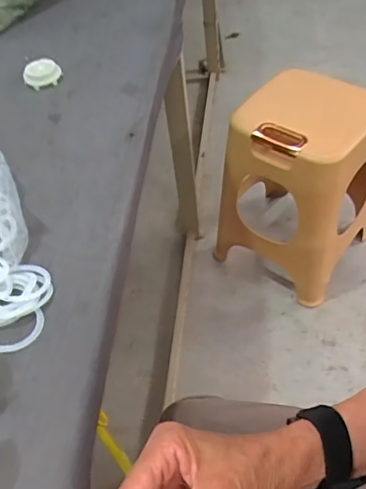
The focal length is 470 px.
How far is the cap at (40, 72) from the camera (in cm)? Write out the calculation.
Edges: (22, 74), (63, 74)
Actual span ≈ 6.5 cm
Span in the image = 63 − 22 = 41 px
Depth = focal length × actual span / span in the image = 470 × 6.5 / 41 = 74.5 cm
